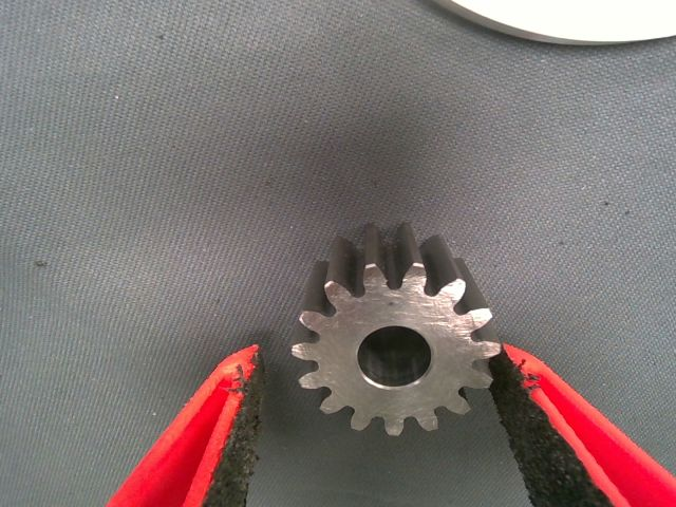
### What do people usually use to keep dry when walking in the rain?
An umbrella or raincoat

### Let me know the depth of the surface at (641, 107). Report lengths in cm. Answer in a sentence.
The surface at (641, 107) sits about 8.3 centimeters away.

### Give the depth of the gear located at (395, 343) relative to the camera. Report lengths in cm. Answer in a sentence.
The depth is 9.2 centimeters.

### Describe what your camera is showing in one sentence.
A grey metal gear with a round hole in its centre sits on a grey fabric-like surface between red and black gripper fingers, with part of a white rounded object at the top right.

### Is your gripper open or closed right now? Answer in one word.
Open

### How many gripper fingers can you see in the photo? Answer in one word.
Two

